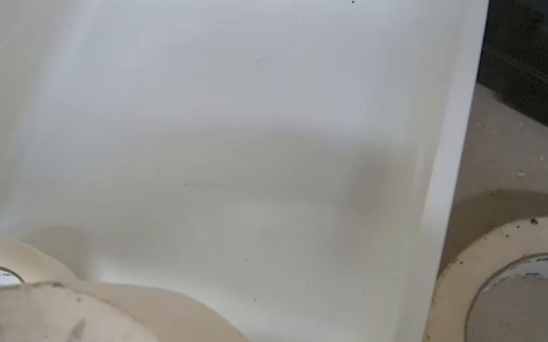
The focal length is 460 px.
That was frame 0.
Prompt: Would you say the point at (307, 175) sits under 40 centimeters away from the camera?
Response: Yep.

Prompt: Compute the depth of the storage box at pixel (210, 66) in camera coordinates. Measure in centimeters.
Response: 35.3 centimeters.

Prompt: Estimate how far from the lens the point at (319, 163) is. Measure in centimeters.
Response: 30.3 centimeters.

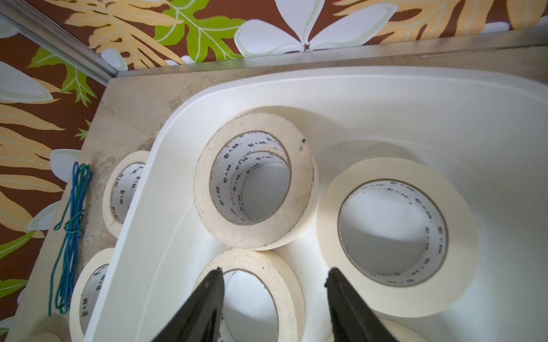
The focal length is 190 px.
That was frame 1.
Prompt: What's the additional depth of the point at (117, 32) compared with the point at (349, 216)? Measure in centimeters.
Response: 15.1 centimeters.

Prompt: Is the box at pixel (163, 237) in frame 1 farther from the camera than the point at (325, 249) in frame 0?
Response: Nope.

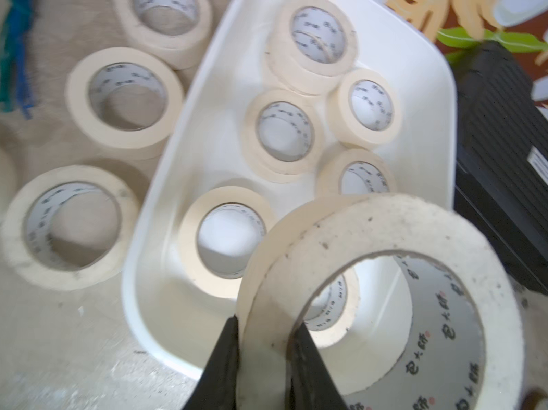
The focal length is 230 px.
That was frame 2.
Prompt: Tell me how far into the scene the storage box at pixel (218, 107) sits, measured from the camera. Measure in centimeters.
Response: 29.9 centimeters.

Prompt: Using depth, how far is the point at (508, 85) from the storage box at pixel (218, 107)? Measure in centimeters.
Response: 50.4 centimeters.

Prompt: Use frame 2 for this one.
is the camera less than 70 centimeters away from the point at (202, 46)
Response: Yep.

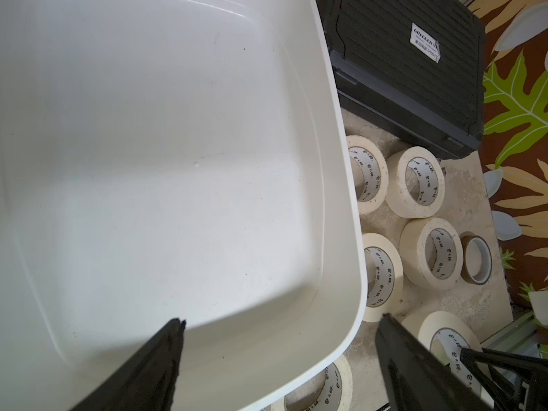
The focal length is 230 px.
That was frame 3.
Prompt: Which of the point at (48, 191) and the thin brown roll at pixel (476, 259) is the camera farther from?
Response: The thin brown roll at pixel (476, 259).

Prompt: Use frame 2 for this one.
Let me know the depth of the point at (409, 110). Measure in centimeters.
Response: 39.8 centimeters.

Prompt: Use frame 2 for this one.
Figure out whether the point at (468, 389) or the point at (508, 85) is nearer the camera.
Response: The point at (468, 389).

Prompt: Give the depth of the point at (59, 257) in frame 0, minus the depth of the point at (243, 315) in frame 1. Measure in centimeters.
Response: 9.6 centimeters.

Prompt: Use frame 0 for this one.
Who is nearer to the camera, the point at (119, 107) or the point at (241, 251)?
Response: The point at (241, 251).

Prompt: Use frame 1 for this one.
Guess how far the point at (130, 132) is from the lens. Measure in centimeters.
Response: 35.9 centimeters.

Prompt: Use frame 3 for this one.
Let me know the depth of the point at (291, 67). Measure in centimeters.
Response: 33.6 centimeters.

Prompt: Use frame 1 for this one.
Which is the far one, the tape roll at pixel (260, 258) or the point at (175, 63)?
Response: The point at (175, 63).

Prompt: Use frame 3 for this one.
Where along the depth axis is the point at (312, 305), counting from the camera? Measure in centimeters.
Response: 30.8 centimeters.

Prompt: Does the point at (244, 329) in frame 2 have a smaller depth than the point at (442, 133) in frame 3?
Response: Yep.

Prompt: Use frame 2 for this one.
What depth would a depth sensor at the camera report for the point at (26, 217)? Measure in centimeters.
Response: 20.6 centimeters.

